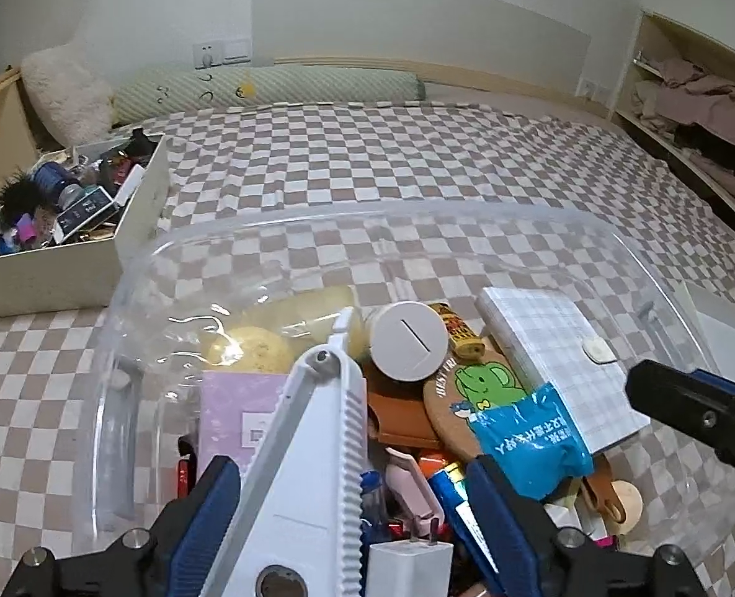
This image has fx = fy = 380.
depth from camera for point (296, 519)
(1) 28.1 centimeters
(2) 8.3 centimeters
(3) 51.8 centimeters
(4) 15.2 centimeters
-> (4)
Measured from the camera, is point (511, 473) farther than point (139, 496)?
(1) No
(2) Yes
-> (2)
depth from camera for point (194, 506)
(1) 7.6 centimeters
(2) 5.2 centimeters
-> (1)
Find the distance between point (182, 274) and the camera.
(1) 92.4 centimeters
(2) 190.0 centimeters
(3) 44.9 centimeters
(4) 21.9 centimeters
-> (4)
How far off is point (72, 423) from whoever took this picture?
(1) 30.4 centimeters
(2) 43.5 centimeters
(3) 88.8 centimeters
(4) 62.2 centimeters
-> (1)
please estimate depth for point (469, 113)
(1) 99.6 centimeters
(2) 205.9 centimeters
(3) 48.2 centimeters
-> (1)
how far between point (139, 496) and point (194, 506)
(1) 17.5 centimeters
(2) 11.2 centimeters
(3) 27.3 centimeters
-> (2)
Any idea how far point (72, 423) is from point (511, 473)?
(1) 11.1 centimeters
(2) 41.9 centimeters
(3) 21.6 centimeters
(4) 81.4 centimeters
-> (2)
